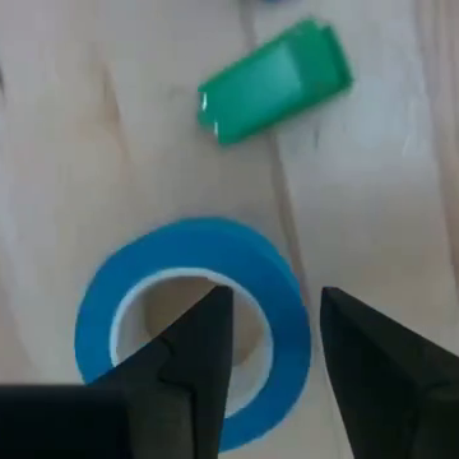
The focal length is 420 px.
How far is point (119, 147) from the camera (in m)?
0.125
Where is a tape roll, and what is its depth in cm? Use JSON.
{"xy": [208, 247], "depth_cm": 10.7}
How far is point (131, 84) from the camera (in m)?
0.122
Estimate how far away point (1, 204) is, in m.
0.130
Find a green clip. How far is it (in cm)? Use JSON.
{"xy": [293, 72], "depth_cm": 9.6}
